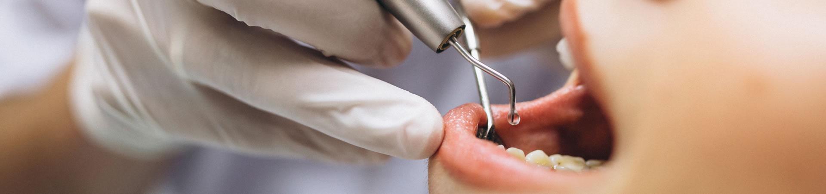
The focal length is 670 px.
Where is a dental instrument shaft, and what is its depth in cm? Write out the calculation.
Pixel: (495, 75)
Opposite edges: (455, 37), (519, 121)
Size in pixels = √((519 − 455)² + (121 − 37)²) = 106 px
Actual size ≈ 2.3 cm
Distance from the camera = focal length × actual size / size in pixels = 670 × 2.3 / 106 = 14.5 cm
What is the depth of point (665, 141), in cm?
12.2
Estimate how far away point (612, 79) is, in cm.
13.7
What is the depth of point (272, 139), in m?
0.19
